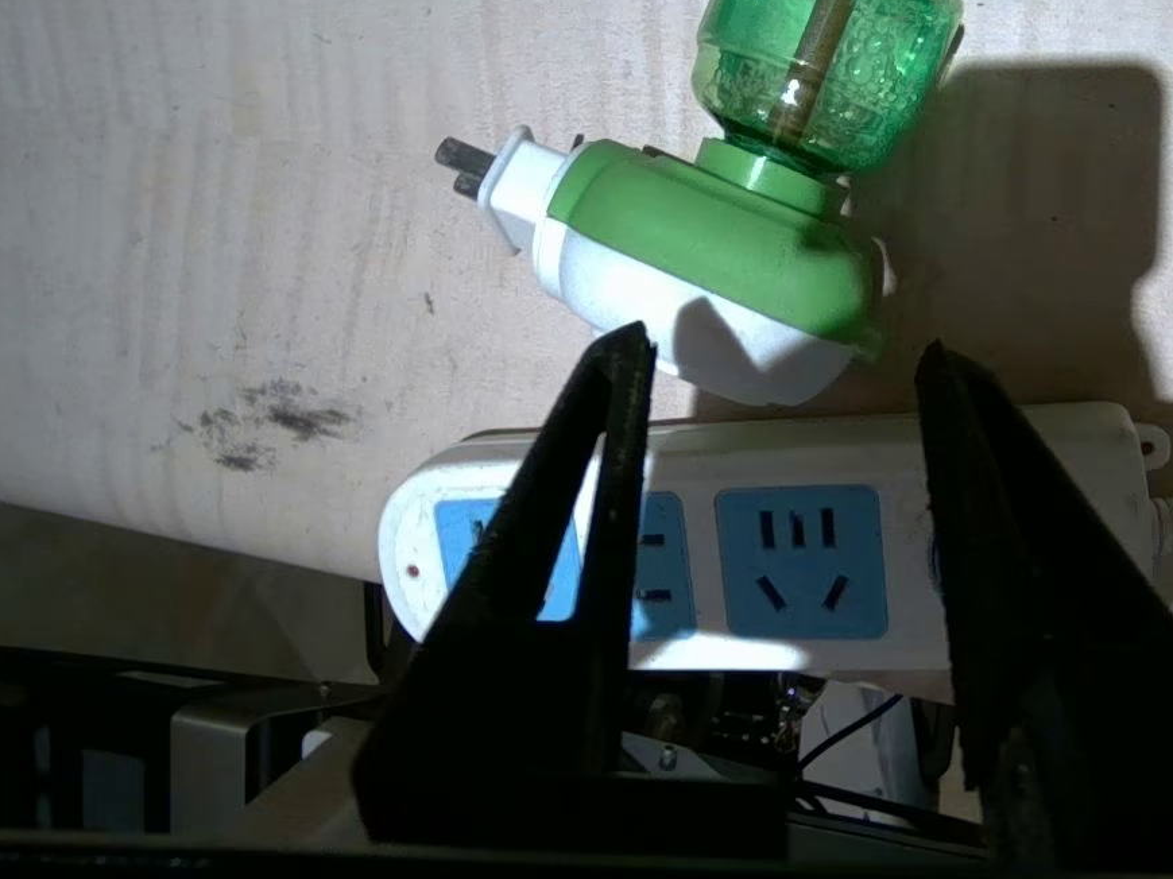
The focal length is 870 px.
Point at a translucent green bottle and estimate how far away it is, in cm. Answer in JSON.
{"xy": [832, 18], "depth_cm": 15.1}
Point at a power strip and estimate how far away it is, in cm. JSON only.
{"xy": [784, 533], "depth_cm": 18.3}
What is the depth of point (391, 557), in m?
0.206
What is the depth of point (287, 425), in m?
0.238
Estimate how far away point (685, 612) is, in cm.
19.0
